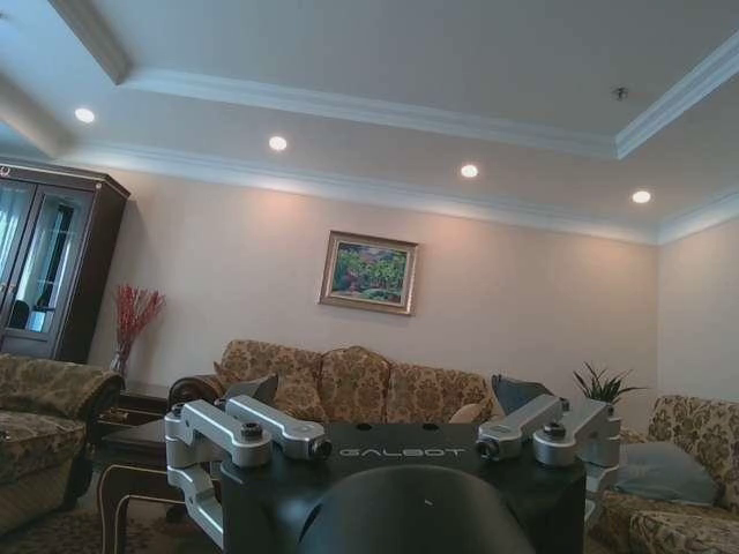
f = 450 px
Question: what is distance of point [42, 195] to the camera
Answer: 3.46 m

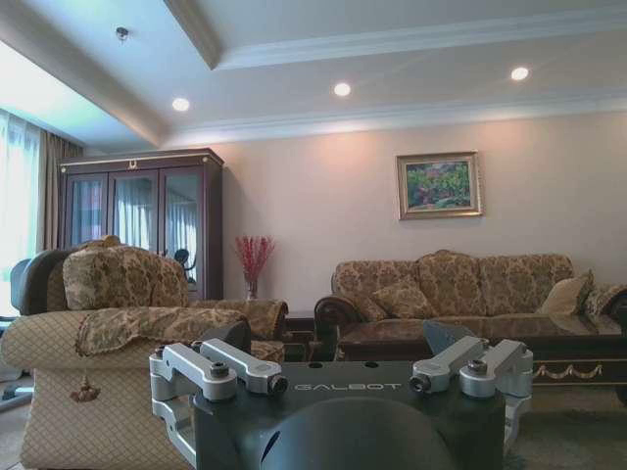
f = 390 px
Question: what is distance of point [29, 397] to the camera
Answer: 2.66 m

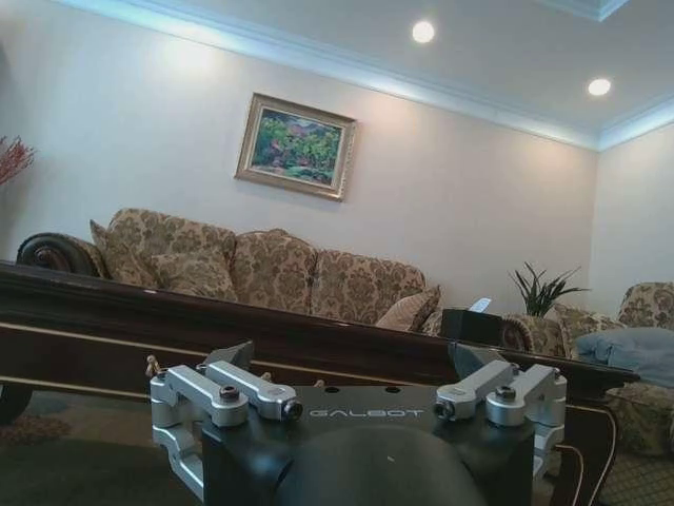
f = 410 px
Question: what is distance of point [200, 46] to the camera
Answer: 2.98 m

